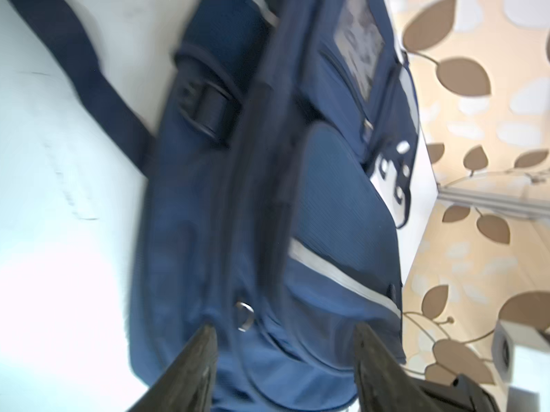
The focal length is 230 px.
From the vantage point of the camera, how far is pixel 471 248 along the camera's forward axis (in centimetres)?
66.3

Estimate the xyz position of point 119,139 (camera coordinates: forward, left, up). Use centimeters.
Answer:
(17.3, 11.3, 4.5)

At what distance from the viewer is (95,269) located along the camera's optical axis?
18.2cm

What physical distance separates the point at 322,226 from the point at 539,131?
0.58 metres

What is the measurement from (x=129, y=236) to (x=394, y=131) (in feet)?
1.02

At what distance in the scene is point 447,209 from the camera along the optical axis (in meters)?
0.74

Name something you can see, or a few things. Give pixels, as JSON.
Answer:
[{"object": "metal ring", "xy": [244, 316]}]

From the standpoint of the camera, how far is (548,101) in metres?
0.38

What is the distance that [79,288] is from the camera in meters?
0.18

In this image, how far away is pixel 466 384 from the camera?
197 millimetres

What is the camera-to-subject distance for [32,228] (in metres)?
0.16

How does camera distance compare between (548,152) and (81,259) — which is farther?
(548,152)

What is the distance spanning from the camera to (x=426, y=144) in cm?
61.5

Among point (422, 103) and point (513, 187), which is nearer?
point (422, 103)

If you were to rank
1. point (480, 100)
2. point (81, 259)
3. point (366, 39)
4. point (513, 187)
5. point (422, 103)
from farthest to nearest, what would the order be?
point (513, 187) > point (422, 103) > point (480, 100) > point (366, 39) > point (81, 259)

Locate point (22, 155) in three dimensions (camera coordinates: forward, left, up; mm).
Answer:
(148, 153, 29)

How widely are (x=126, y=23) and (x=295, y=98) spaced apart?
126mm

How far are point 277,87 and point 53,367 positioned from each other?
25.0 centimetres
